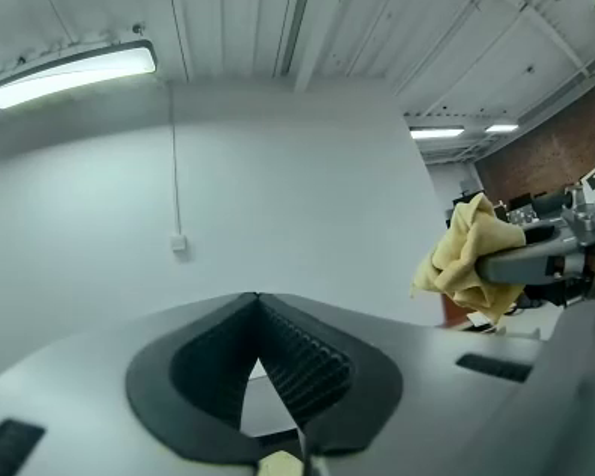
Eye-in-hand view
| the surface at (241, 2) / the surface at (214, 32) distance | 0.29 meters |
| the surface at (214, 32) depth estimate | 1.03 meters |
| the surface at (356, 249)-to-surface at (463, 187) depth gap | 3.84 meters |
